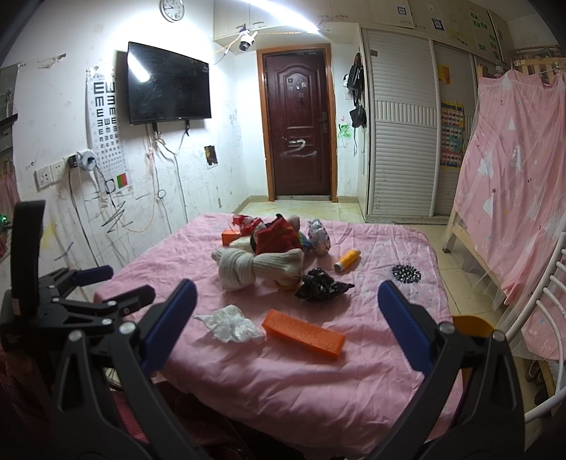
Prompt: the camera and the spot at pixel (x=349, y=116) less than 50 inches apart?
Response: No

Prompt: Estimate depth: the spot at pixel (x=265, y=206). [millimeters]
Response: Roughly 2779 millimeters

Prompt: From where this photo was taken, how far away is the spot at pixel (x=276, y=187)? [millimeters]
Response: Roughly 2908 millimeters

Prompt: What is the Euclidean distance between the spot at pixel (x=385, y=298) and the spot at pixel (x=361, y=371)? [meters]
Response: Roughly 0.140 meters

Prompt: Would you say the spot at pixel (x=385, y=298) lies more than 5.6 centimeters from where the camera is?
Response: Yes

